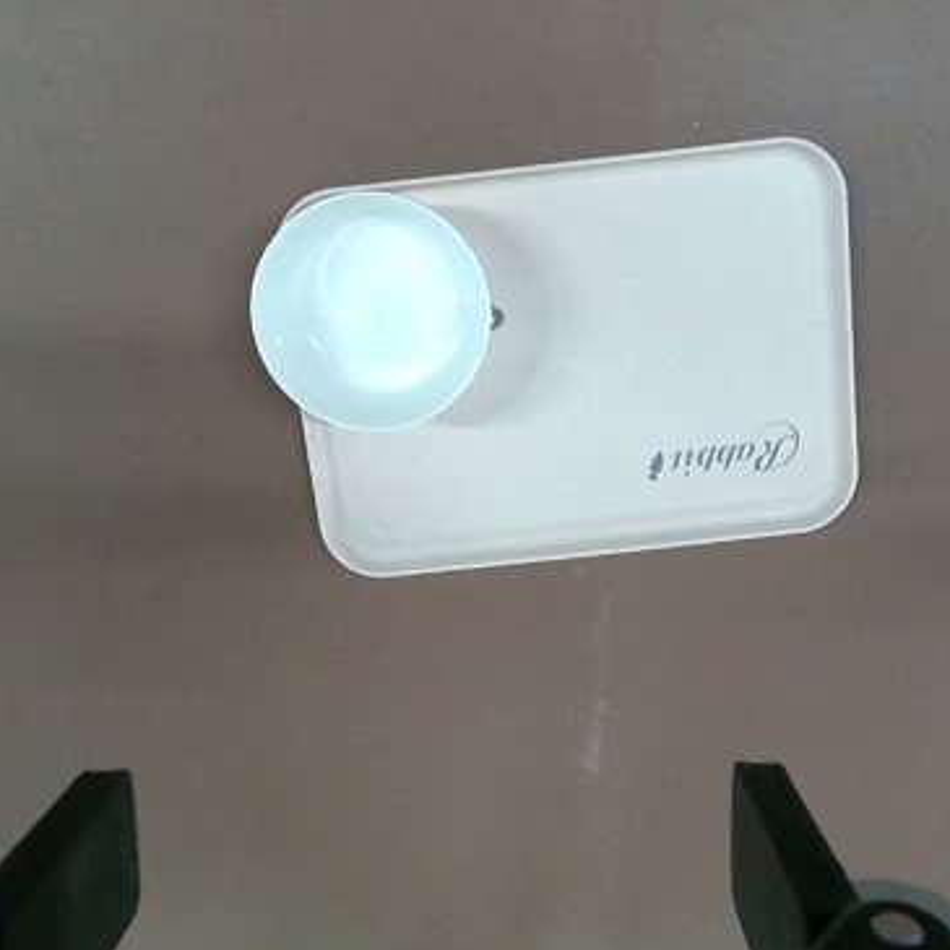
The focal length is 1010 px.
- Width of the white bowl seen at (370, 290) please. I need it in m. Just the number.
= 0.117
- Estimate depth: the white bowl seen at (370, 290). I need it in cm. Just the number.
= 53.2
